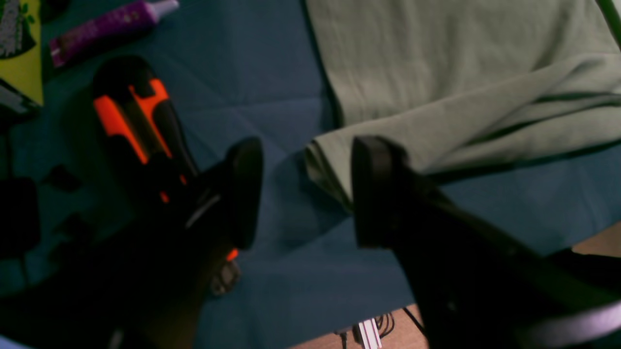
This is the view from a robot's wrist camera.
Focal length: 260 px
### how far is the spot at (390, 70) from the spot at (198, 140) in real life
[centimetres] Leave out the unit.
16

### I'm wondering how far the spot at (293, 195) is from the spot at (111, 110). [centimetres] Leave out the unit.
13

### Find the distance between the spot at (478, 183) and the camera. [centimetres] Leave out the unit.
23

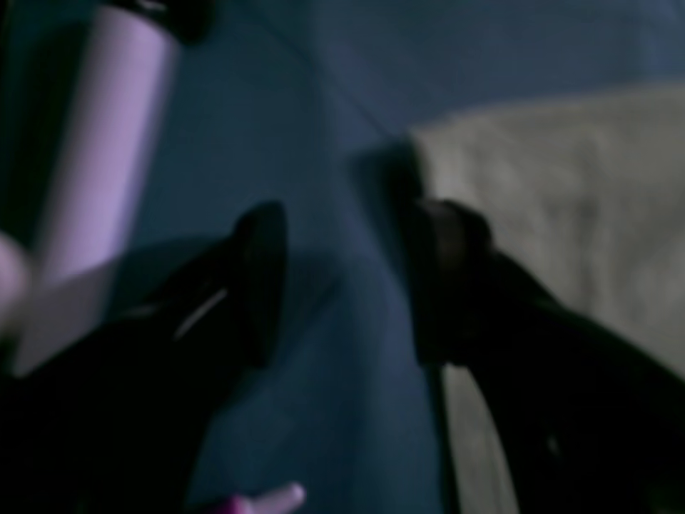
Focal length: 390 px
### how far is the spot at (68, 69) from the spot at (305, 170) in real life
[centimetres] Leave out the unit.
8

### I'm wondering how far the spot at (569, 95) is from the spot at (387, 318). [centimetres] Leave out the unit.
12

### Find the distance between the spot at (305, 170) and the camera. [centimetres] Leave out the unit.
14

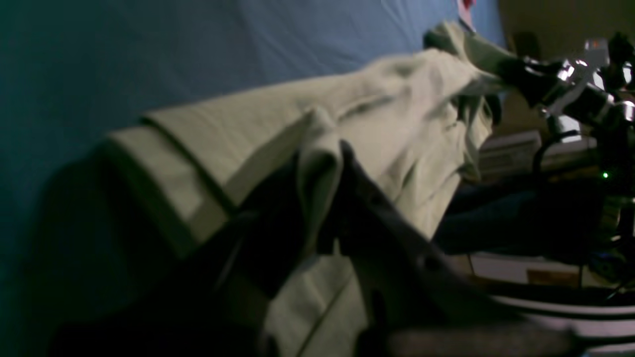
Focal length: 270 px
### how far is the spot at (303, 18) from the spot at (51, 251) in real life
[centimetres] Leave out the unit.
19

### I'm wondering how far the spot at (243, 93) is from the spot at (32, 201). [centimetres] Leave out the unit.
10

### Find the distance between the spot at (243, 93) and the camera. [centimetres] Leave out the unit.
14

